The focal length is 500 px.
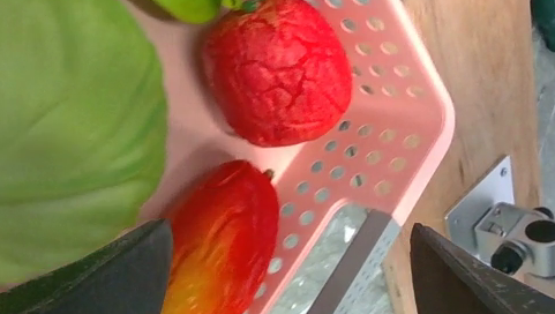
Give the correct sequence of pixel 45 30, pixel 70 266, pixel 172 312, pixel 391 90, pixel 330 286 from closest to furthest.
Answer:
pixel 70 266, pixel 45 30, pixel 172 312, pixel 330 286, pixel 391 90

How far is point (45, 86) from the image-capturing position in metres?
0.130

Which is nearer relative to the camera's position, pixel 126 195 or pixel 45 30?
pixel 45 30

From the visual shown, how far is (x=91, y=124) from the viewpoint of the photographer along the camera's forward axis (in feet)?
0.459

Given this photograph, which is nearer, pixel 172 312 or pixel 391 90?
pixel 172 312

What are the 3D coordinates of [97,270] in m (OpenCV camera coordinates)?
(-0.036, 0.023, 0.103)

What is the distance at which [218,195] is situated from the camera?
226mm

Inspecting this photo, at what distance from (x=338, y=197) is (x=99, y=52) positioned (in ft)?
0.483

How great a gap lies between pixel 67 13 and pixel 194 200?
108mm

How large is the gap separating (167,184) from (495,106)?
290 mm

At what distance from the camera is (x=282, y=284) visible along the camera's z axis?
0.240 m

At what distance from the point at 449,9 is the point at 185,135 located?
0.694 feet

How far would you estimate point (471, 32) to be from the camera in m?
0.364

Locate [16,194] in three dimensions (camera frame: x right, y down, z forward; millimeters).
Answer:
(-66, 10, 130)

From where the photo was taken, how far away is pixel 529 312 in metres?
0.079

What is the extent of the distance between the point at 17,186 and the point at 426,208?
0.299 meters

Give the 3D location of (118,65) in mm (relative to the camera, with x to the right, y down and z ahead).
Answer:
(-46, -26, 148)

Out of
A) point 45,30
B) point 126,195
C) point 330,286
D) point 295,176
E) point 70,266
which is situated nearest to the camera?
point 70,266

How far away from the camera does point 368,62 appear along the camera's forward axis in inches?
9.70

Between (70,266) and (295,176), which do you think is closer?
(70,266)

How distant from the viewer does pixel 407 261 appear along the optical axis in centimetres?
36.8

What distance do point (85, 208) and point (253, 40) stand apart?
9.6 centimetres

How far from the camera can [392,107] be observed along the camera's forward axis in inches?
10.45
